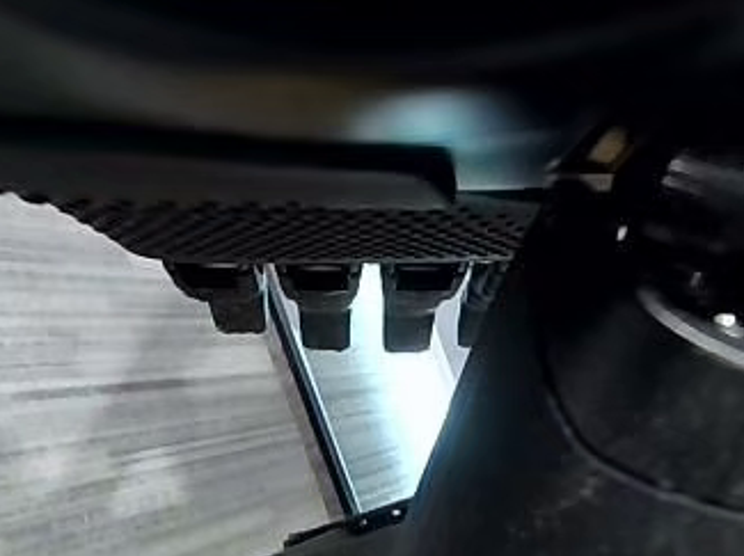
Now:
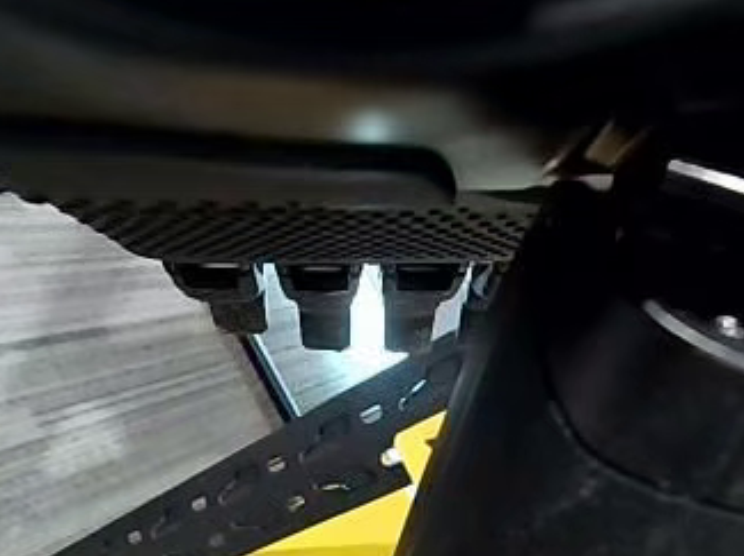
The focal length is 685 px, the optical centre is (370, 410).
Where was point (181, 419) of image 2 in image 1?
[238, 475]
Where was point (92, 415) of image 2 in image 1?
[160, 461]
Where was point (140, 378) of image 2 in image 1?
[206, 431]
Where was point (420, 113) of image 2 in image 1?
on the gripper
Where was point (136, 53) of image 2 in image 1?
on the gripper
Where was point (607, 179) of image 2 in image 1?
on the gripper
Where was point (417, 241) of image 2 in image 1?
on the gripper
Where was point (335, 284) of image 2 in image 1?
on the gripper
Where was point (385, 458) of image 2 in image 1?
out of view
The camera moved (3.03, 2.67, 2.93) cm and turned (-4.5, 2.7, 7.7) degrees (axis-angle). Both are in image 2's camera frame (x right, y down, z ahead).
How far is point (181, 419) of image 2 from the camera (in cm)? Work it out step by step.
Same point in image 1: (238, 475)
Lens distortion: small
Corrected for the turn = (238, 475) rotated by (4.5, -2.7, -7.7) degrees = (211, 441)
Parallax in x = 211 - 181 = 30 px
Pixels from centre = 211 - 370 = -159 px
Depth = (focal length * move right - pixels from centre * move ahead) / parallax = (685 * 3.03 - (-159) * 2.93) / 30 = (2075.55 - (-465.87)) / 30 = 2541.42 / 30 = 84.7 cm
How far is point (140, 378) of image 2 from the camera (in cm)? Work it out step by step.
Same point in image 1: (206, 431)
Lens distortion: small
Corrected for the turn = (206, 431) rotated by (4.5, -2.7, -7.7) degrees = (172, 401)
Parallax in x = 172 - 140 = 32 px
Pixels from centre = 172 - 370 = -198 px
Depth = (focal length * move right - pixels from centre * move ahead) / parallax = (685 * 3.03 - (-198) * 2.93) / 32 = (2075.55 - (-580.14)) / 32 = 2655.69 / 32 = 83.0 cm
